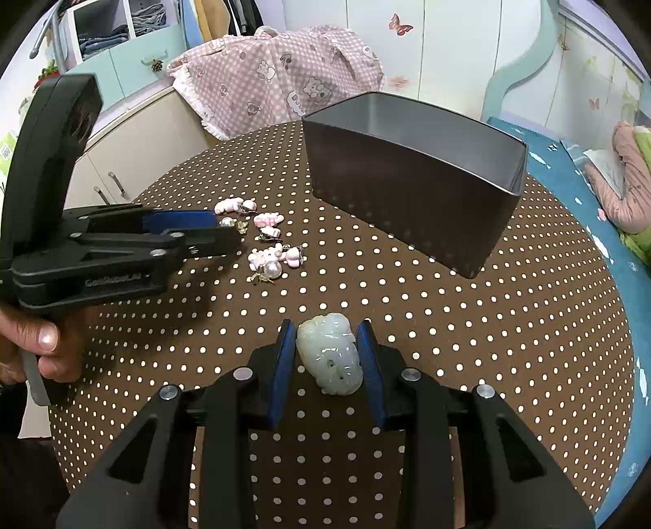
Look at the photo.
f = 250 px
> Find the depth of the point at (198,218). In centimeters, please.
roughly 15.8 cm
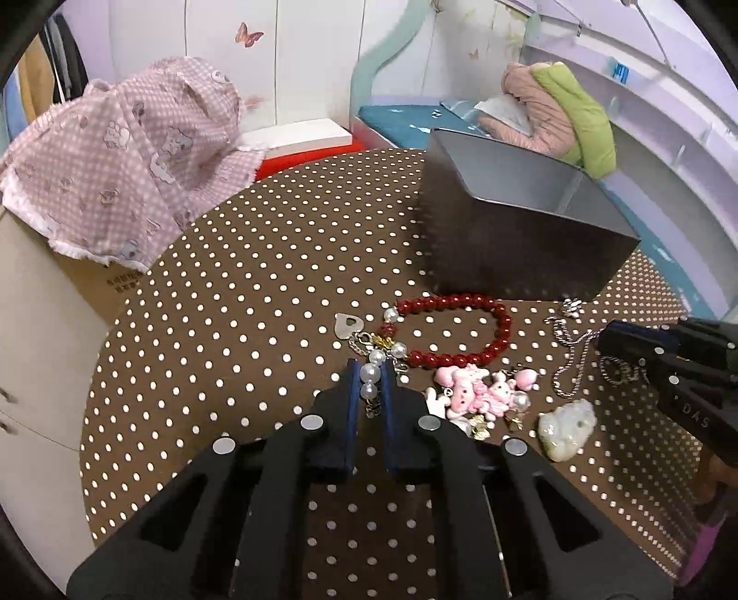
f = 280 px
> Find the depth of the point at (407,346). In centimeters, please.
roughly 13.5 cm
